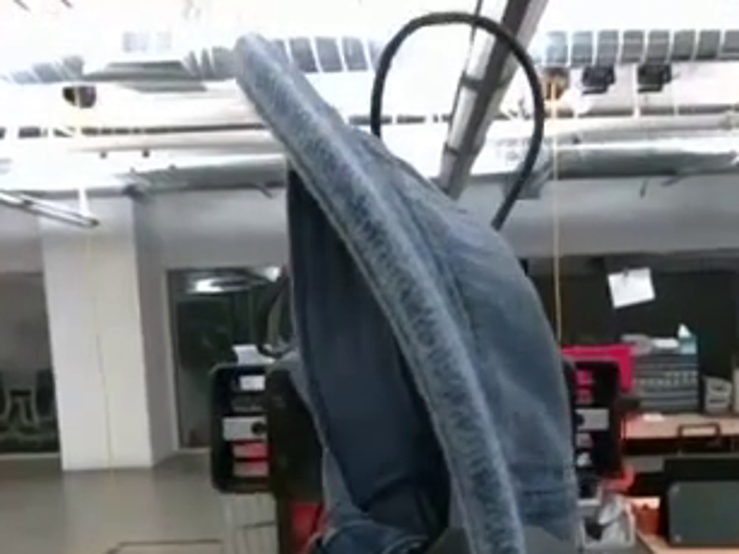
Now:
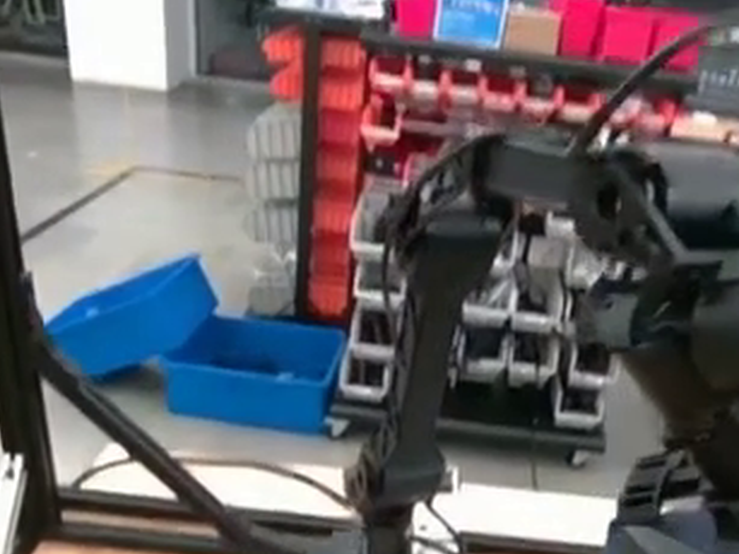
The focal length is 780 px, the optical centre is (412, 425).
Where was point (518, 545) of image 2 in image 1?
out of view
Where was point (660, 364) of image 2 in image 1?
moved
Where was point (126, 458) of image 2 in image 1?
out of view
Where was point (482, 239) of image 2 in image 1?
moved
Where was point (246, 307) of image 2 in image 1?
out of view
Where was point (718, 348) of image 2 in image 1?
moved
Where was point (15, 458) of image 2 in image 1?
out of view
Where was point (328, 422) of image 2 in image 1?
out of view
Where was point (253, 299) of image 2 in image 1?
out of view
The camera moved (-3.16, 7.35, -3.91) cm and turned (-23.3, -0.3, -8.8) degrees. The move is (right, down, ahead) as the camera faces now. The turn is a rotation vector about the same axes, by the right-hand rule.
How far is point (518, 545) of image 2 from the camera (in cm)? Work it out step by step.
In image 1: out of view, so can't triangulate
Depth by eye ≈ 88.4 cm
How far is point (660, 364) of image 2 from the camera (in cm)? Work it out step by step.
In image 1: it moved, so can't triangulate
Depth by eye ≈ 38.7 cm
